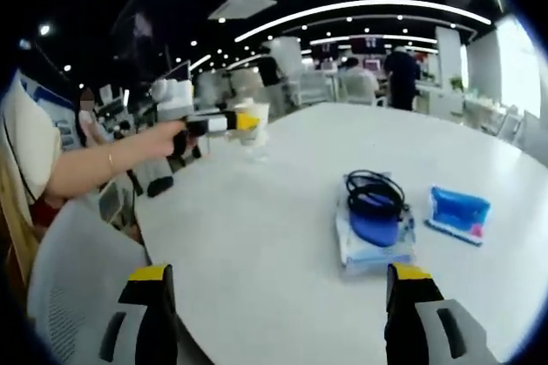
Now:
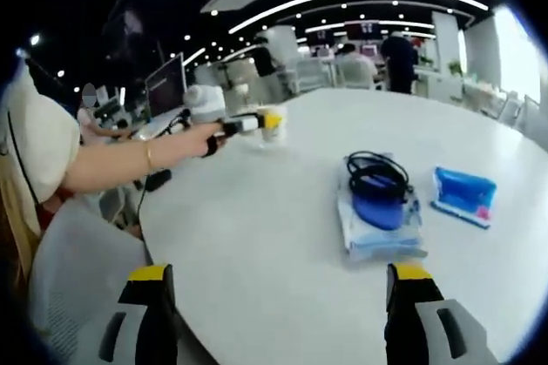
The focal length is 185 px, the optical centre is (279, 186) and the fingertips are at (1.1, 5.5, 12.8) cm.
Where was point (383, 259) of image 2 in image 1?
[378, 274]
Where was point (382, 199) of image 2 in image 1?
[379, 216]
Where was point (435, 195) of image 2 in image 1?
[429, 214]
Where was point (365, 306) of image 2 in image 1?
[361, 319]
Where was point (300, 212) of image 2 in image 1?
[298, 227]
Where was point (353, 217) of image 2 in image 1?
[350, 233]
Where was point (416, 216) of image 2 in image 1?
[411, 234]
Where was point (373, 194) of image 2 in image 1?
[370, 212]
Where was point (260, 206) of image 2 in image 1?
[258, 219]
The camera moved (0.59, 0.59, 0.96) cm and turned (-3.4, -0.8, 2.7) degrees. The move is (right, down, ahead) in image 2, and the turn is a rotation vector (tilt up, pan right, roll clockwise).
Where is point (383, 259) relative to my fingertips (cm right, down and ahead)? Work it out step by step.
Same point in image 1: (378, 274)
Lens distortion: too large to triangulate
Depth by eye ≈ 18.1 cm
Right of the camera ≈ 12.3 cm
Down from the camera ≈ 8.7 cm
From the fingertips = (right, down, depth) - fingertips = (12.3, 8.7, 18.1) - (1.1, 5.5, 12.8) = (11.2, 3.2, 5.3) cm
Is that point where the fingertips would close? no
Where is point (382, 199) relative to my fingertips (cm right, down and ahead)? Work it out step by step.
Same point in image 1: (379, 216)
Lens distortion: too large to triangulate
Depth by eye ≈ 23.5 cm
Right of the camera ≈ 14.8 cm
Down from the camera ≈ 1.9 cm
From the fingertips = (right, down, depth) - fingertips = (14.8, 1.9, 23.5) - (1.1, 5.5, 12.8) = (13.7, -3.6, 10.7) cm
Is that point where the fingertips would close? no
